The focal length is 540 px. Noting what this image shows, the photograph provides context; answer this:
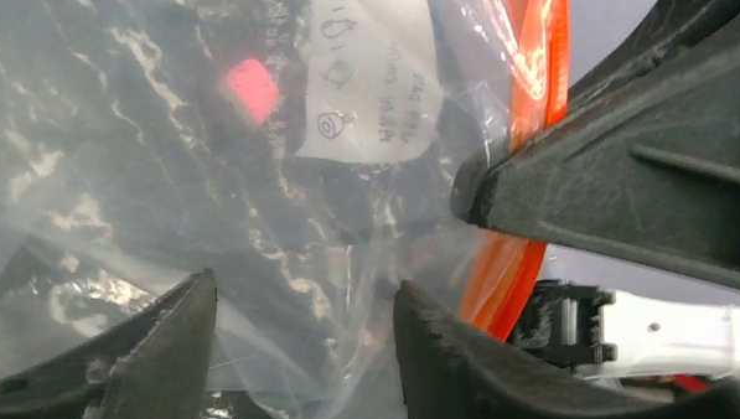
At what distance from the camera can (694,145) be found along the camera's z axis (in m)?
0.126

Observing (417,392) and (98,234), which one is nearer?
(417,392)

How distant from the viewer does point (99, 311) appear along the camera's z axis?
290mm

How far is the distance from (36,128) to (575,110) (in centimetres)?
27.8

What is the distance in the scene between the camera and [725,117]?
12.7 centimetres

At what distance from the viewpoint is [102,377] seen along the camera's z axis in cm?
7.5

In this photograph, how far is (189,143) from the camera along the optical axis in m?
0.354

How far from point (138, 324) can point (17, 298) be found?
0.208 meters

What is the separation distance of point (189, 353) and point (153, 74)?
0.277 metres

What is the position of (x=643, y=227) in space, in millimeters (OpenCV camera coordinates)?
(61, 4, 127)

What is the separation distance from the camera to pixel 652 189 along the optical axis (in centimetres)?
12.5

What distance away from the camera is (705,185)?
130 mm

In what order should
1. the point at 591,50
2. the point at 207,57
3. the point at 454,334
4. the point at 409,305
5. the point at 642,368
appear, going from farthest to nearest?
the point at 591,50, the point at 642,368, the point at 207,57, the point at 409,305, the point at 454,334

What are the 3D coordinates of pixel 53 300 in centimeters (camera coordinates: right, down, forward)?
(-17.2, 4.9, 27.1)

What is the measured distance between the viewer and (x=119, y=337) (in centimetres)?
9.4

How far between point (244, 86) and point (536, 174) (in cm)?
32.6

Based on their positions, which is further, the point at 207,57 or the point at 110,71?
the point at 207,57

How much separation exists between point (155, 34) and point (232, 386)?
243 mm

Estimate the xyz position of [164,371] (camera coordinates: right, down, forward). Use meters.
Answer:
(-0.039, 0.030, 0.096)

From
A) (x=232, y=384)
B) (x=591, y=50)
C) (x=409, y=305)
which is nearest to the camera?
(x=409, y=305)

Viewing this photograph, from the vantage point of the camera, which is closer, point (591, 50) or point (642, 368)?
point (642, 368)

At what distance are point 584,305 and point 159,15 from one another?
0.401 metres

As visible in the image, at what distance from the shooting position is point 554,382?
82 mm
